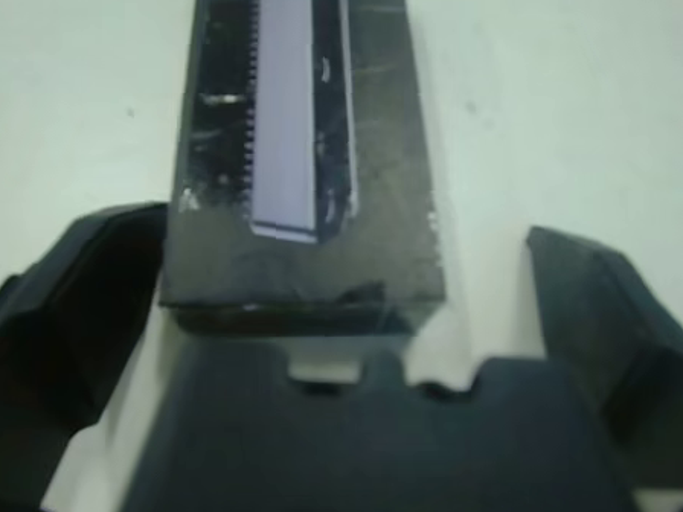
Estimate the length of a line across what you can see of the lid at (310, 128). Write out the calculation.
Actual size ~ 5.5 cm
Edges: (181, 126), (424, 130)
Apparent size = sqrt((424 - 181)**2 + (130 - 126)**2) = 243 px
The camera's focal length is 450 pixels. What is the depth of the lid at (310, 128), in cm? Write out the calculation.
Distance from the camera = focal length * actual size / apparent size = 450 * 5.5 / 243 = 10.2 cm
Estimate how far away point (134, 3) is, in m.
0.140
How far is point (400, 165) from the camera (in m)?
0.100
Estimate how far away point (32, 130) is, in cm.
12.2
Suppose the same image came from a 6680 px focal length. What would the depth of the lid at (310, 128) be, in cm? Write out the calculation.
Distance from the camera = focal length * actual size / apparent size = 6680 * 5.5 / 243 = 151.2 cm
